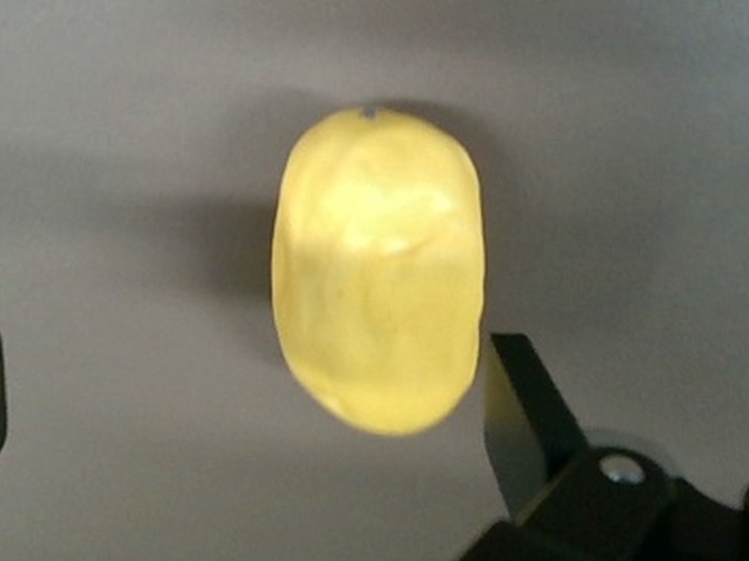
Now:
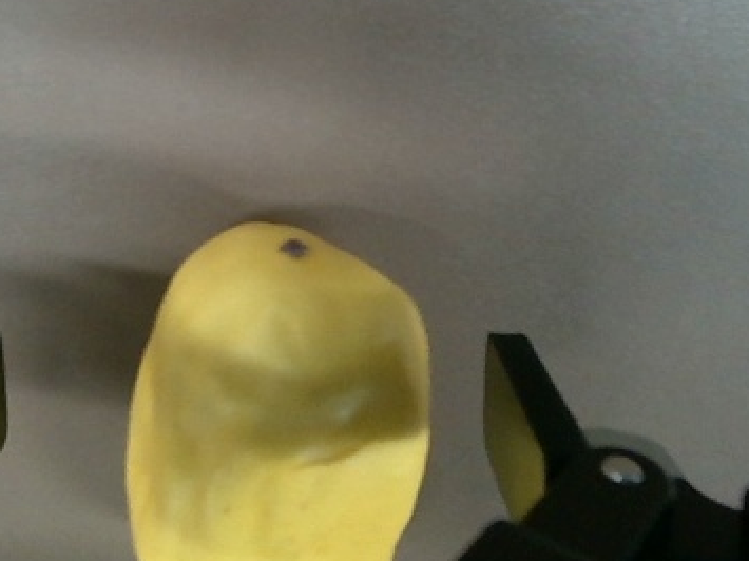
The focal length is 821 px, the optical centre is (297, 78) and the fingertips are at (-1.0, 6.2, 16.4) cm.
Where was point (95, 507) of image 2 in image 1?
[264, 364]
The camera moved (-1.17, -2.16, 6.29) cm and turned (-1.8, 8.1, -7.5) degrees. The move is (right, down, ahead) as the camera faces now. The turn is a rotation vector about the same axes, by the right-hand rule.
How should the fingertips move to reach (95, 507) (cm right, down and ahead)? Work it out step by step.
Match in image 1: (264, 364)
Lens distortion: small
Without the rotation = (264, 364) rotated by (1.8, -8.1, 7.5) degrees = (112, 326)
Shift in y = 326 − 507 = -181 px
Pixels from centre = 326 − 78 = 248 px
Depth = (focal length × move down − pixels from centre × move ahead) ÷ shift = (821 × (-2.16) − 248 × 6.29) ÷ (-181) = (-1773.36 − 1559.92) ÷ (-181) = -3333.28 ÷ (-181) = 18.4 cm
Right of the camera = (x − centre x) × depth ÷ focal length = (95 − 297) × 18.4 ÷ 821 = -4.5 cm
Down from the camera = (y − centre y) × depth ÷ focal length = (507 − 78) × 18.4 ÷ 821 = 9.6 cm
Offset = (right, down, depth) − fingertips = (-4.5, 9.6, 18.4) − (-1.0, 6.2, 16.4) = (-3.5, 3.4, 2.0) cm
Would the fingertips close on that exact spot? no
